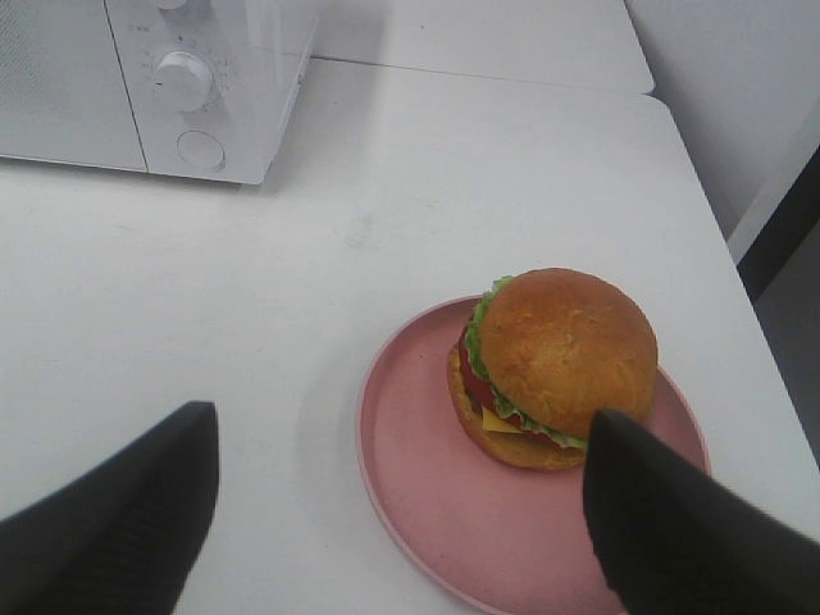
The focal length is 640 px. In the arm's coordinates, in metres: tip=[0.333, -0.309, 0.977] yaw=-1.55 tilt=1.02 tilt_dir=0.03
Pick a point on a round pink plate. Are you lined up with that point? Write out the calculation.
Round pink plate: pixel (423, 514)
Where the gripper would land if it went straight down: below the image
Offset right in the image ≈ 0.012 m
Offset up in the image ≈ 0.066 m
Image right, in the arm's axes = (cos(yaw), sin(yaw)) = (cos(-1.55), sin(-1.55)) = (0.021, -1.000)
Image up, in the arm's axes = (-sin(yaw), cos(yaw)) = (1.000, 0.021)
Move = offset right × image right + offset up × image up = 0.012 × (0.021, -1.000) + 0.066 × (1.000, 0.021) = (0.066, -0.011) m
Goal = tip + move = (0.333, -0.309) + (0.066, -0.011) = (0.399, -0.320) m
Distance to move = √(0.066² + (-0.011)²) = 0.067 m
Lined up (within 0.02 m)? 0.067 ≥ 0.02, so no
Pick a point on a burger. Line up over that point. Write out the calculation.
Burger: pixel (557, 365)
Where the gripper would land if it went straight down: below the image
Offset right in the image ≈ 0.079 m
Offset up in the image ≈ 0.116 m
Image right, in the arm's axes = (cos(yaw), sin(yaw)) = (cos(-1.55), sin(-1.55)) = (0.021, -1.000)
Image up, in the arm's axes = (-sin(yaw), cos(yaw)) = (1.000, 0.021)
Move = offset right × image right + offset up × image up = 0.079 × (0.021, -1.000) + 0.116 × (1.000, 0.021) = (0.118, -0.077) m
Goal = tip + move = (0.333, -0.309) + (0.118, -0.077) = (0.451, -0.386) m
Distance to move = √(0.118² + (-0.077)²) = 0.141 m
Lined up to begin with (within 0.02 m)? 0.141 ≥ 0.02, so no
